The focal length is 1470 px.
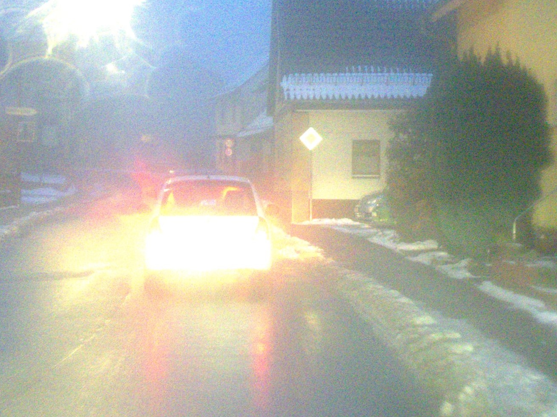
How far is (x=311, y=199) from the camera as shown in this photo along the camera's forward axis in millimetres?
37823

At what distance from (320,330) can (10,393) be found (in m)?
27.6

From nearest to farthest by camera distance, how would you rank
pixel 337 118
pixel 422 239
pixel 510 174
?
pixel 510 174 < pixel 422 239 < pixel 337 118

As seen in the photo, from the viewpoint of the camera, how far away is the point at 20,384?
33.4 feet

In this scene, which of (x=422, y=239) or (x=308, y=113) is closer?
(x=422, y=239)

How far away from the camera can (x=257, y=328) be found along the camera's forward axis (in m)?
17.1

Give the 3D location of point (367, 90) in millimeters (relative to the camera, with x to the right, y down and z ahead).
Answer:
(2273, -2985, 37591)

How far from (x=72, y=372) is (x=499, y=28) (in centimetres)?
1693

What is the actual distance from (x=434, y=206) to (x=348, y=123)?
14620 mm

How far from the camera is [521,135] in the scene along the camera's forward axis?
770 inches

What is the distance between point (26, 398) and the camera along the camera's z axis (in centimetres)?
980

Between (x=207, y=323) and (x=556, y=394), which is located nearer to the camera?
(x=556, y=394)

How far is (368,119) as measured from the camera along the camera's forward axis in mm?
37962

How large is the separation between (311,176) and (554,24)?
52.3 ft

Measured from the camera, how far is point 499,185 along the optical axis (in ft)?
63.6

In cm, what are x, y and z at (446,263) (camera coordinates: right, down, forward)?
(249, 81, 2189)

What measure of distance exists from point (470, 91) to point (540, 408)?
430 inches

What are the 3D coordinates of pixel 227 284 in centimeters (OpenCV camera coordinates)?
(-59, 87, 1713)

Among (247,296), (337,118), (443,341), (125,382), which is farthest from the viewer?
(337,118)

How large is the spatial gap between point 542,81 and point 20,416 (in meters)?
12.4

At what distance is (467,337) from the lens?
12.1m

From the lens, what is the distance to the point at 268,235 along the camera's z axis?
56.4 feet

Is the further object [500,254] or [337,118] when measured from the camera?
[337,118]
